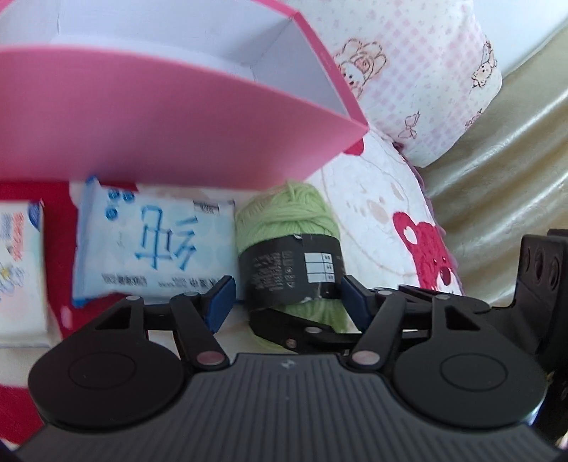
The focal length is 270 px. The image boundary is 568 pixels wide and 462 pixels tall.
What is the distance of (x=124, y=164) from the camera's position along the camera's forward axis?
15.0cm

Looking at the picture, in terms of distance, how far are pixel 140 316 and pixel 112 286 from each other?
0.208 feet

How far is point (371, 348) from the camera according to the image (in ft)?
0.21

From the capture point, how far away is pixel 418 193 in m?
0.49

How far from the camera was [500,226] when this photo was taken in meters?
0.58

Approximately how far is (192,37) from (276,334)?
326 mm

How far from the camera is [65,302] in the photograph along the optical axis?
4.35 inches

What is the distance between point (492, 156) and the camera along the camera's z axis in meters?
0.63

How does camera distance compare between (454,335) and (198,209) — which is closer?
(454,335)

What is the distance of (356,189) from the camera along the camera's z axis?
350 mm

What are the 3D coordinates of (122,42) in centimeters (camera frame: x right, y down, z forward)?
(-18.8, -20.3, 20.9)

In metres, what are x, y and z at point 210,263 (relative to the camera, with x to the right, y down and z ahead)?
(-0.051, 0.030, 0.172)

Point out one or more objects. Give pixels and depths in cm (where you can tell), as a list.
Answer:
- pink checked pillow (408,71): 39.7 cm
- small white tissue pack (18,270)
- blue tissue pack (153,245): 14.8 cm
- pink box (160,135): 13.7 cm
- green yarn ball (288,220): 16.4 cm

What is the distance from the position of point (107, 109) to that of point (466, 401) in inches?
6.87

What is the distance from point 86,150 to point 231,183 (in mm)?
122

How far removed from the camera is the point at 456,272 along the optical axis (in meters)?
0.45

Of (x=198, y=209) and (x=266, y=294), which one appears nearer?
(x=266, y=294)

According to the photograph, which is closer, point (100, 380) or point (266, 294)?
point (100, 380)
